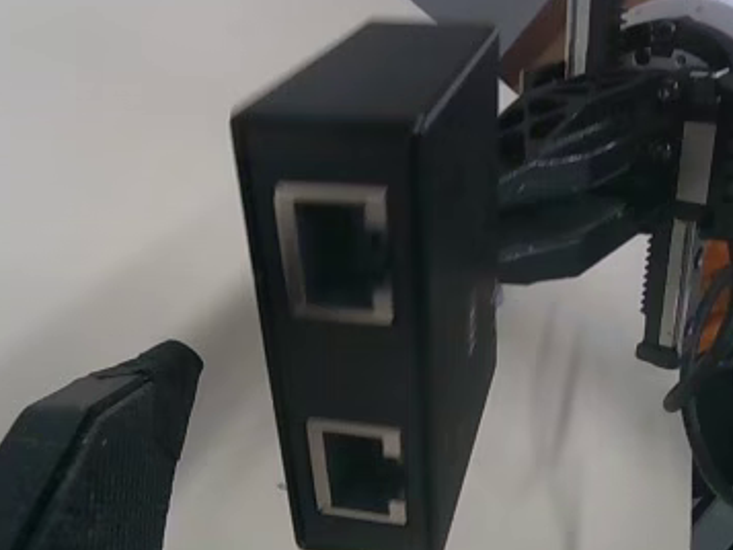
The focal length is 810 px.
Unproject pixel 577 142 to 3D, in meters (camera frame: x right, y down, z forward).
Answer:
(0.042, -0.026, 0.160)

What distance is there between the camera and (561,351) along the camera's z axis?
384 millimetres

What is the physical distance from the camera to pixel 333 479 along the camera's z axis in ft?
0.338

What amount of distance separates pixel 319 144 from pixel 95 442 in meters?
0.036

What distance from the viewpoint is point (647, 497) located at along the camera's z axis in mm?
345

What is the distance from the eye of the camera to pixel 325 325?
0.094 m

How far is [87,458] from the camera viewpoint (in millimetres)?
71

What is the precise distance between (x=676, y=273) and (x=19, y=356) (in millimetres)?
169

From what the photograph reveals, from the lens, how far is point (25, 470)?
0.068 m

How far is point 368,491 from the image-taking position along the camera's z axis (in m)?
0.103

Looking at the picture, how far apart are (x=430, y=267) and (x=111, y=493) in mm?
40

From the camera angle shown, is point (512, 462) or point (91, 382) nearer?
point (91, 382)

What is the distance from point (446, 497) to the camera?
0.109 m

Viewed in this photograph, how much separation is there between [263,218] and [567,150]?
87 millimetres

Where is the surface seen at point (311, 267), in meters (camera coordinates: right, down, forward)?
(-0.006, -0.001, 0.091)

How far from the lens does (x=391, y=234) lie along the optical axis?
87 millimetres

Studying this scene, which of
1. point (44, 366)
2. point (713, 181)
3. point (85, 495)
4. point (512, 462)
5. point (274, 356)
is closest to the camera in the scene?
point (85, 495)

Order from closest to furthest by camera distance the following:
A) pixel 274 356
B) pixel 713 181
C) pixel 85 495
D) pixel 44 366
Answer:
1. pixel 85 495
2. pixel 274 356
3. pixel 713 181
4. pixel 44 366

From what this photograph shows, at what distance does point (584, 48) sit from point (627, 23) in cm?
1.7

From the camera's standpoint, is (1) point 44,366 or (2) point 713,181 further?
(1) point 44,366

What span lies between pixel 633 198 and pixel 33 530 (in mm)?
144

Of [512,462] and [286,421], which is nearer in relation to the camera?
[286,421]

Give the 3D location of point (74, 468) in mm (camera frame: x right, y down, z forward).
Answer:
(-25, 16, 69)
